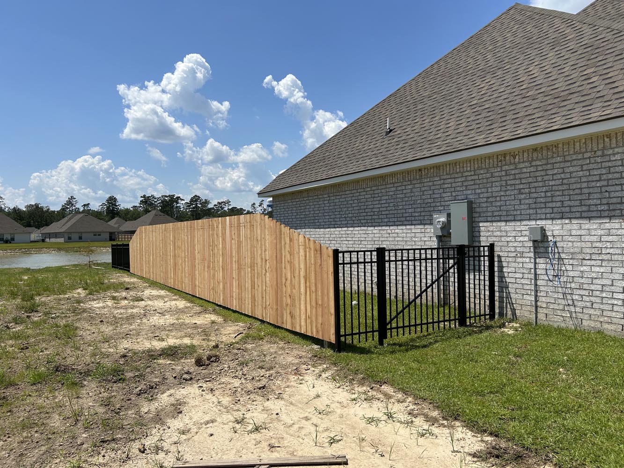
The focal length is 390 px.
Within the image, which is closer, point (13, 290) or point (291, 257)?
point (291, 257)

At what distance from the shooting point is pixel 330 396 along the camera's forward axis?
435 cm

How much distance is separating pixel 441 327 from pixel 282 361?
3138mm

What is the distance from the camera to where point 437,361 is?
5.13m

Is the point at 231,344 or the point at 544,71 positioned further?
the point at 544,71

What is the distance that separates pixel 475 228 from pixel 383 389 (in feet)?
15.4

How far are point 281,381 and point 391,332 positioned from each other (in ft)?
7.08

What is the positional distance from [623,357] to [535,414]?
2.31m

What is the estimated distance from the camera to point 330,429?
143 inches

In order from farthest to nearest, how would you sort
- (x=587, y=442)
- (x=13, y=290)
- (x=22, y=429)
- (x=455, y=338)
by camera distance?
(x=13, y=290) → (x=455, y=338) → (x=22, y=429) → (x=587, y=442)

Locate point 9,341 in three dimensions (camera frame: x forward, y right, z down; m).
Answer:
(7.03, -5.40, 1.92)

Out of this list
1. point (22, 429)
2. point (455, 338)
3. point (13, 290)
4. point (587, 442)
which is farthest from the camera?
point (13, 290)

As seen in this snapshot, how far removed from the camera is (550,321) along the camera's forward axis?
22.1 ft

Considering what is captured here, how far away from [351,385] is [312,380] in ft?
1.67

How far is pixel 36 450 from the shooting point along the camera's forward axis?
3381 mm

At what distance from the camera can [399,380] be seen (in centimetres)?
459

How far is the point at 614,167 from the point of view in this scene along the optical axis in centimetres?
594

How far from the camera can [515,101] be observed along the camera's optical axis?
7809 mm

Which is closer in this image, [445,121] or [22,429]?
[22,429]

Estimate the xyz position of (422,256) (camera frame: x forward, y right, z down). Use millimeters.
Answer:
(9055, 2553, 522)

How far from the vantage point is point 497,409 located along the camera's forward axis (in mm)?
3736

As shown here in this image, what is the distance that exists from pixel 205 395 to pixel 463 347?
369 centimetres

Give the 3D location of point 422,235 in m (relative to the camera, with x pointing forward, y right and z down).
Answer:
(9.04, 2.55, 0.04)
